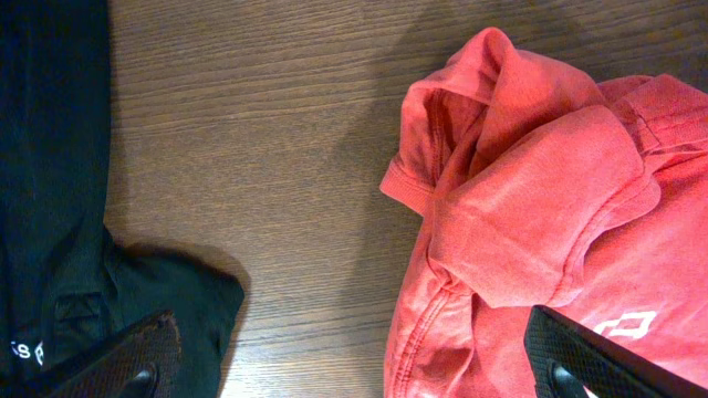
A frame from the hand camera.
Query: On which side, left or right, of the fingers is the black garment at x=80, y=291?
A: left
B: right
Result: A
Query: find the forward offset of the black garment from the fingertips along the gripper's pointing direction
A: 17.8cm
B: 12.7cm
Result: B
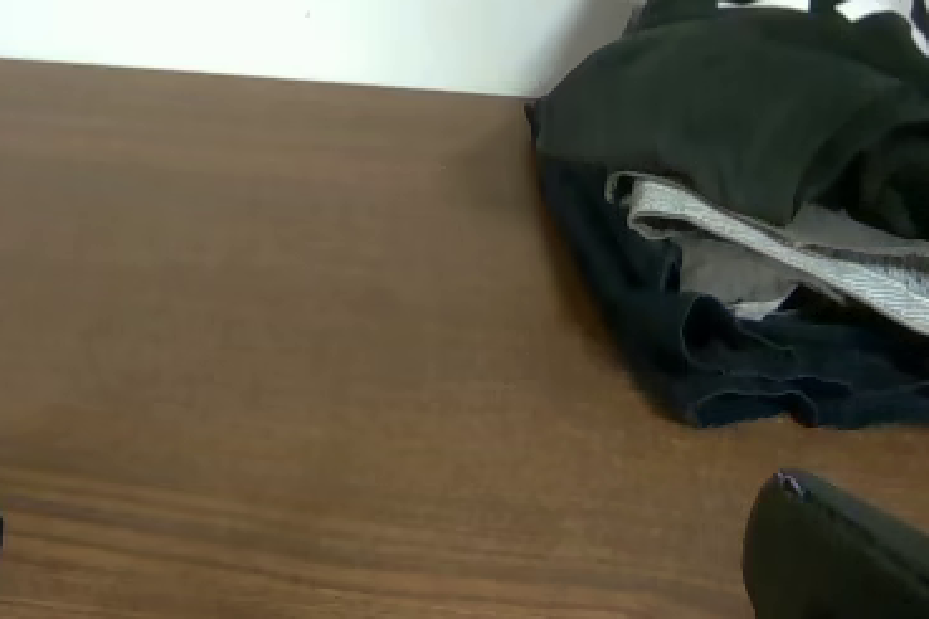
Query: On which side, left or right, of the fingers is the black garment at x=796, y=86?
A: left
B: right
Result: B
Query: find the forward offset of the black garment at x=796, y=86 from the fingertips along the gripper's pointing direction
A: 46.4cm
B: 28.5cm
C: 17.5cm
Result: B
